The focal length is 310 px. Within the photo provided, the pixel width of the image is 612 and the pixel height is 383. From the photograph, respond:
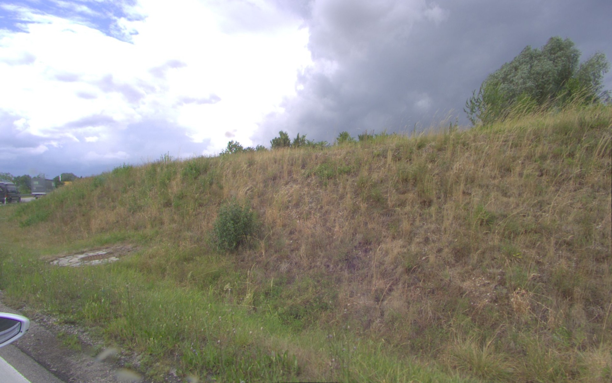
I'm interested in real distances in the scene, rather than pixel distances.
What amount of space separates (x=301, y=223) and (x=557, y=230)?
481 centimetres

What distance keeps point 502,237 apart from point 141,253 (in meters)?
7.94

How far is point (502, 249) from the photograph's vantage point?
5.19 meters

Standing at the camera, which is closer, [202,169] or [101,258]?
[101,258]

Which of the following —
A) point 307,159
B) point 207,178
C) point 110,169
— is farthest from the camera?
point 110,169

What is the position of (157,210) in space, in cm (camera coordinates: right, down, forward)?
(-526, 46, 1102)

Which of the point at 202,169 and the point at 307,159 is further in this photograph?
the point at 202,169

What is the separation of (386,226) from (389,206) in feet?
2.14

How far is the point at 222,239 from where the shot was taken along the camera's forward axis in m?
7.38

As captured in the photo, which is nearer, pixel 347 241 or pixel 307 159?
pixel 347 241

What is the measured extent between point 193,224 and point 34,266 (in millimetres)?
3759

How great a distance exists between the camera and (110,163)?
22202mm

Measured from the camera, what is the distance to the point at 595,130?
699 centimetres

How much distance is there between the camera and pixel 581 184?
5.77 metres

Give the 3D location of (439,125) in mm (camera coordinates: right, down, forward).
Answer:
(4071, -2103, 9545)

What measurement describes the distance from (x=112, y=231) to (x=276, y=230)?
621 centimetres

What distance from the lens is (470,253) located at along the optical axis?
526cm

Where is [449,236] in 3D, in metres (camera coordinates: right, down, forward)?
(2.65, 0.69, 5.79)

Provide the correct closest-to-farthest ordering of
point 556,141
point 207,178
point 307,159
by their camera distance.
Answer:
point 556,141
point 307,159
point 207,178

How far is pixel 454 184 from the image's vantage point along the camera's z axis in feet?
21.9

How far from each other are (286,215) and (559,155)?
6083mm

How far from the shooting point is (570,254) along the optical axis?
4.72 m

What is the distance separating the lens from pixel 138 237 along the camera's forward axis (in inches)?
360
